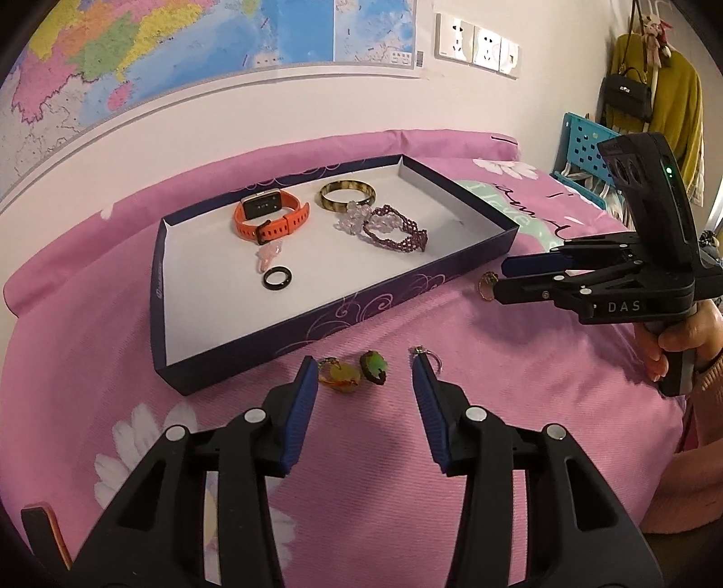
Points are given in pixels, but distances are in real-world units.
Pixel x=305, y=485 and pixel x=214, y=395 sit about 7 centimetres from each other.
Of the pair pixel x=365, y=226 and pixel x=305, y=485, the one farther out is pixel x=365, y=226.
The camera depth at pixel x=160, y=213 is 27 centimetres.
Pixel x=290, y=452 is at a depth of 7 centimetres.
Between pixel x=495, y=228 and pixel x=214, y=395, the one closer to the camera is pixel x=214, y=395.
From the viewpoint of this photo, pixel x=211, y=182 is 29 centimetres away.
